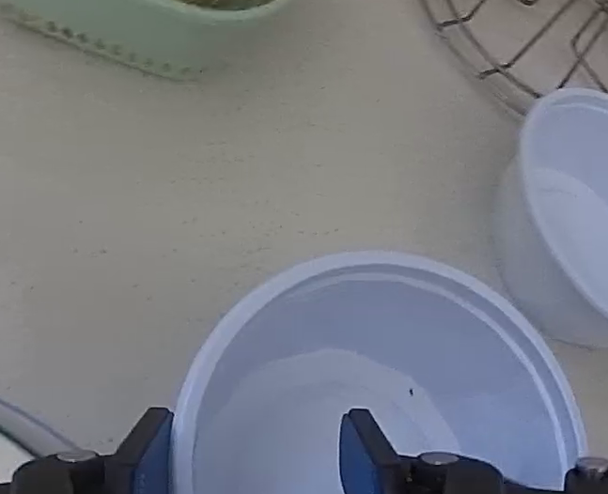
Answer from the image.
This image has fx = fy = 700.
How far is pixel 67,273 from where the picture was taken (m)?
0.224
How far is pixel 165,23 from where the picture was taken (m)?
0.220
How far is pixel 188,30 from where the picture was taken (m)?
0.223
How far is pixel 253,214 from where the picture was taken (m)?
0.259
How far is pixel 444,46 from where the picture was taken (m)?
0.340
